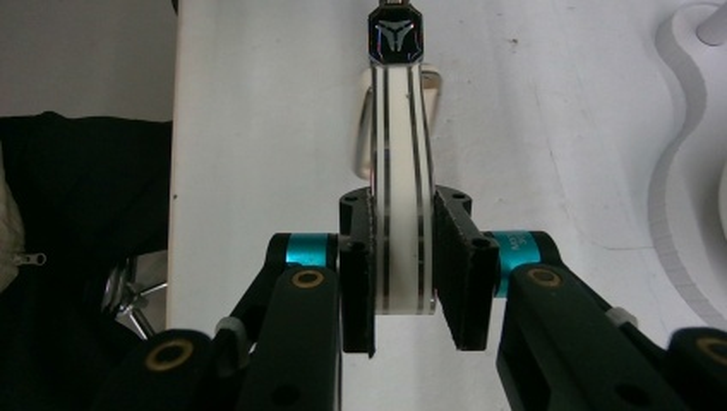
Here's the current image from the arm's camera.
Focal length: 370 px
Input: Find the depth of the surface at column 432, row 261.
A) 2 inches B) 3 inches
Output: B
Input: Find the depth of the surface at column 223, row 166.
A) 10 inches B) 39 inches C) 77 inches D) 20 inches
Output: A
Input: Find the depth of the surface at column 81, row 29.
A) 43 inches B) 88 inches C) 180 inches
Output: A
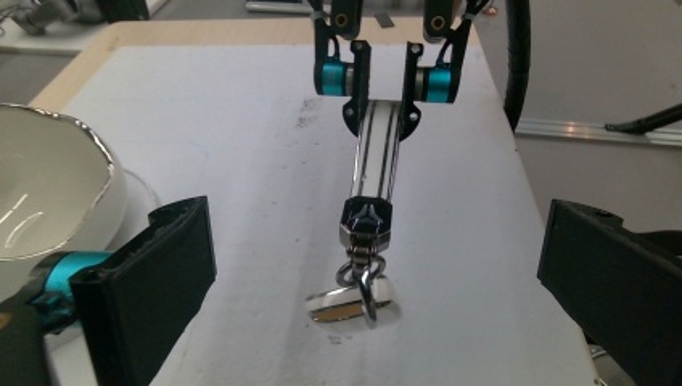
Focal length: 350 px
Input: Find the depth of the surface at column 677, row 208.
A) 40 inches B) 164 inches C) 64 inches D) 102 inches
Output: A
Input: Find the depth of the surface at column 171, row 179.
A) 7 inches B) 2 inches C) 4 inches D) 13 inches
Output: D
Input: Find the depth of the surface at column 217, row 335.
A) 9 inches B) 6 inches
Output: A
